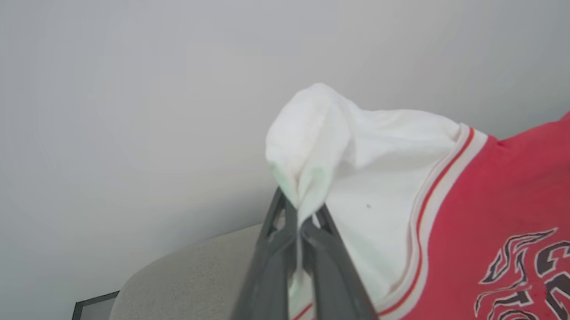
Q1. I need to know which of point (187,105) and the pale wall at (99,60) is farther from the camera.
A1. Point (187,105).

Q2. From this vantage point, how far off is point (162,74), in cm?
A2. 35.9 cm.

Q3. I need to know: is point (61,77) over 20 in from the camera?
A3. No.

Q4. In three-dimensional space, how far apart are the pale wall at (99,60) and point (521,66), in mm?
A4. 610 mm.

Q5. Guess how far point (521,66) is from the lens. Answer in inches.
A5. 17.1 in.

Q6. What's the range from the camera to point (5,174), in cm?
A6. 42.8 cm.

